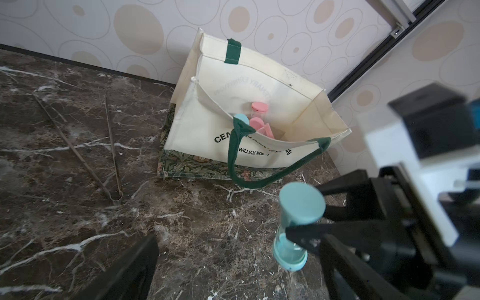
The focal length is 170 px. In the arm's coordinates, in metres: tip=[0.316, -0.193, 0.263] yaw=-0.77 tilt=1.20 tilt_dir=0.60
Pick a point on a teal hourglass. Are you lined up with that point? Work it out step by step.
Teal hourglass: pixel (301, 203)
Spot straight below the gripper: (164, 277)
Offset right in the image ≈ 0.079 m
Offset up in the image ≈ 0.045 m
Image right, in the arm's axes = (cos(yaw), sin(yaw)) = (cos(-0.77), sin(-0.77)) = (0.718, -0.696)
Image up, in the arm's axes = (-sin(yaw), cos(yaw)) = (0.696, 0.718)
Move = offset right · image right + offset up · image up = 0.079 · (0.718, -0.696) + 0.045 · (0.696, 0.718) = (0.088, -0.023) m
New position = tip + move = (0.316, -0.193) + (0.088, -0.023) = (0.404, -0.216) m
Distance to move = √(0.088² + (-0.023)²) = 0.091 m
Lined up (within 0.02 m)? 0.091 ≥ 0.02, so no
